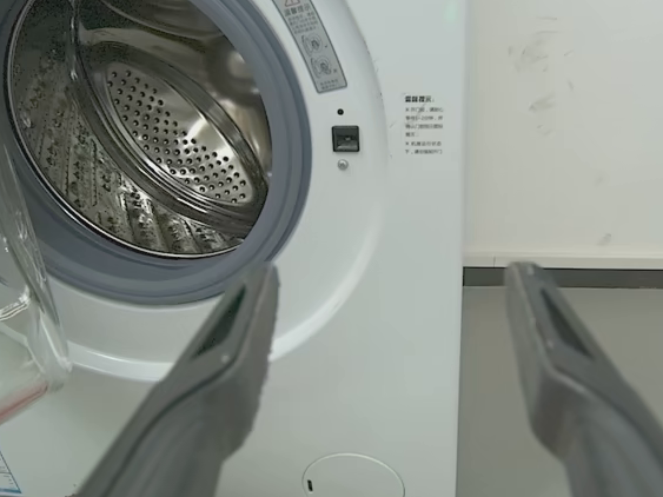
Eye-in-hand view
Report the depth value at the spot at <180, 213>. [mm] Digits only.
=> 890
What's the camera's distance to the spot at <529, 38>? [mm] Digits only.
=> 937
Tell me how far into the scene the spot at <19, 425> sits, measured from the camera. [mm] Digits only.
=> 681
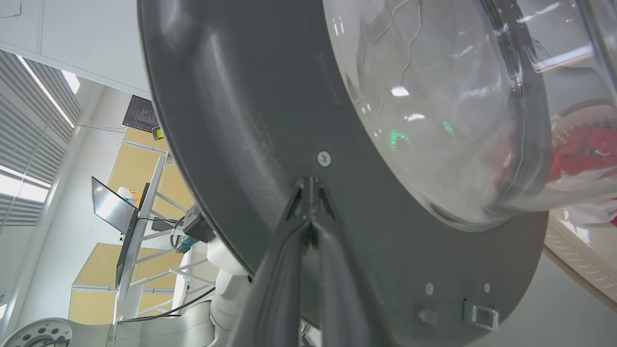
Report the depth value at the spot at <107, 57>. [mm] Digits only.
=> 848
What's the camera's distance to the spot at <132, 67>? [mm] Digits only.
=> 883
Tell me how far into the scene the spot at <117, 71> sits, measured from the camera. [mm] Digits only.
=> 883
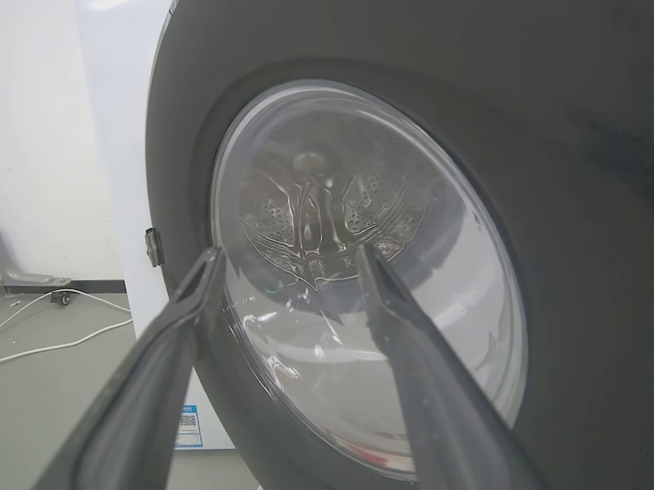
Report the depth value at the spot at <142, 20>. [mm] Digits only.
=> 328
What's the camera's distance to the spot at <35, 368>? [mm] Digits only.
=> 775
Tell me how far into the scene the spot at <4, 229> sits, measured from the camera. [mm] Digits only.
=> 948
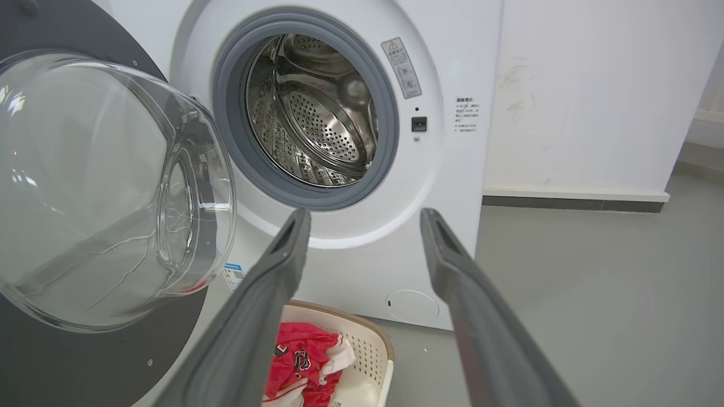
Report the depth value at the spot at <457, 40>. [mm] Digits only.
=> 336
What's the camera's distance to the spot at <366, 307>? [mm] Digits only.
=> 644
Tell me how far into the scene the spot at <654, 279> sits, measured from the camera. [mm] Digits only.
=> 683
